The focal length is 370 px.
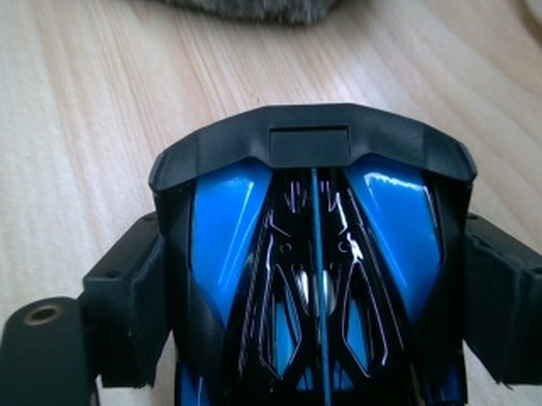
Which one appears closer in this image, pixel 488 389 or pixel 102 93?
pixel 488 389

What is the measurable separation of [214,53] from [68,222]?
0.09 meters

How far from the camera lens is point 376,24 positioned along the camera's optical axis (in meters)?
0.16

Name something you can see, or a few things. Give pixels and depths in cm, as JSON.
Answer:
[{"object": "car", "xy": [314, 254], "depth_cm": 7.3}]

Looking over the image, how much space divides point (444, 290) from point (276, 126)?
4.7cm

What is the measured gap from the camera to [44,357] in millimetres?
51

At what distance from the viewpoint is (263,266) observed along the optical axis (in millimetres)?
73

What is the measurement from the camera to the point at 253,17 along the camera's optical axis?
15.1cm

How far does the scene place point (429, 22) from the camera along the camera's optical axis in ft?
0.52

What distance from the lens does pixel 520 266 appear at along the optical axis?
6.4cm

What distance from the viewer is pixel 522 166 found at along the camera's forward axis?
0.14 metres

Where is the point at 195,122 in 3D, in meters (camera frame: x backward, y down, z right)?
(-0.138, -0.030, -0.028)

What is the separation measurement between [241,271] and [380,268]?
0.090 ft

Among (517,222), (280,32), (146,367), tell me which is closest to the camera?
(146,367)

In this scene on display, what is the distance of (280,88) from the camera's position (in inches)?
5.67

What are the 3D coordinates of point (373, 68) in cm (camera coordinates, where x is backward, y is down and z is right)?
(-14.9, -5.5, 4.2)

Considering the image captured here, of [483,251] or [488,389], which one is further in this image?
[488,389]

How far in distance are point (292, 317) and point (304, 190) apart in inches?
1.00
